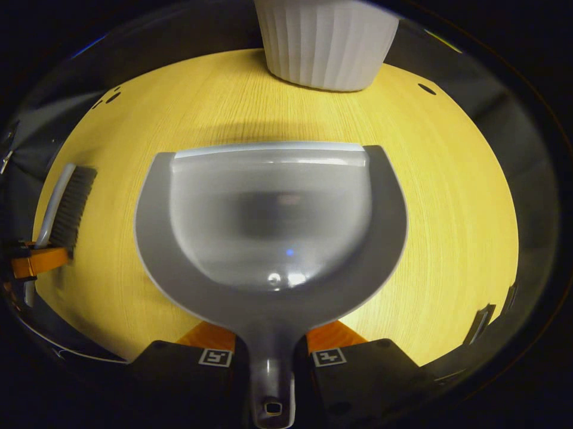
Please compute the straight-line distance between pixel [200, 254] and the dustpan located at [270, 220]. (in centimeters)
around 6.7 cm

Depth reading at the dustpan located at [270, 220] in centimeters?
around 15.5 cm

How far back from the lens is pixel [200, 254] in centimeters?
around 14.3 cm

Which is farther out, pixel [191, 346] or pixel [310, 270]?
pixel [310, 270]

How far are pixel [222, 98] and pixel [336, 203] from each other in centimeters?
around 22.1 cm

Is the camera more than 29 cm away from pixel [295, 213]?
no

